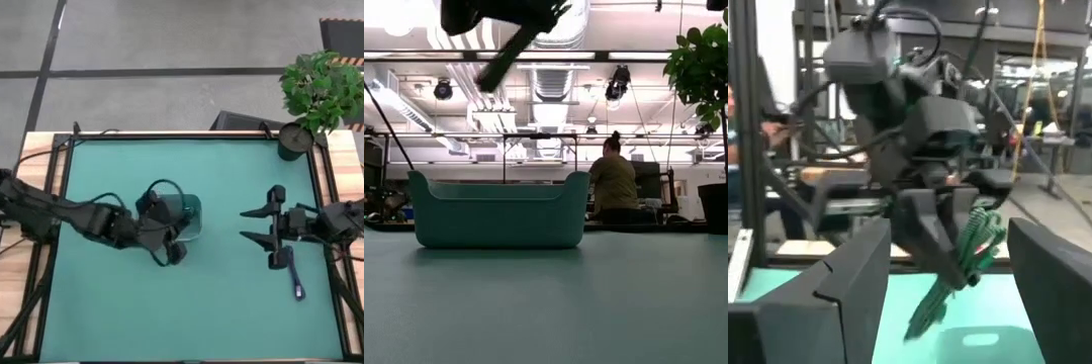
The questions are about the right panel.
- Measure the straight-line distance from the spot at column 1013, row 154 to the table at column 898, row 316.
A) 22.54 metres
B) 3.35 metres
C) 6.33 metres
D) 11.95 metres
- B) 3.35 metres
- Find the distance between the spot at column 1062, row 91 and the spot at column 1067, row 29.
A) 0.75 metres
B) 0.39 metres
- A) 0.75 metres
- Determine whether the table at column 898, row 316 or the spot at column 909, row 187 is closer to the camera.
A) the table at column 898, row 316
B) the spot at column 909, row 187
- B) the spot at column 909, row 187
